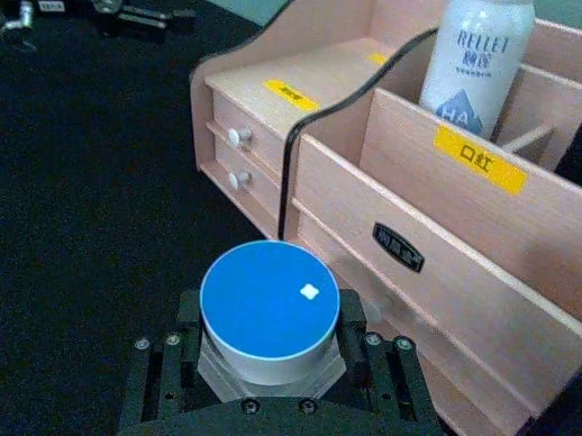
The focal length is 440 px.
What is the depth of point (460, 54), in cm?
22.7
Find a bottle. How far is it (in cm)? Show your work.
Position in the image: (488, 24)
Edge pixels: (446, 9), (527, 40)
Size in the image = √((527 − 446)² + (40 − 9)²) = 87 px
Actual size ≈ 4.2 cm
Depth = focal length × actual size / size in the image = 440 × 4.2 / 87 = 21.2 cm
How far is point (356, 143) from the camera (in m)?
0.287
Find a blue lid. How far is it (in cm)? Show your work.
Position in the image: (270, 296)
Edge pixels: (200, 299), (338, 299)
Size in the image = 338 − 200 = 138 px
Actual size ≈ 4.7 cm
Depth = focal length × actual size / size in the image = 440 × 4.7 / 138 = 15.0 cm
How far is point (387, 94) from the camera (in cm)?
26.2
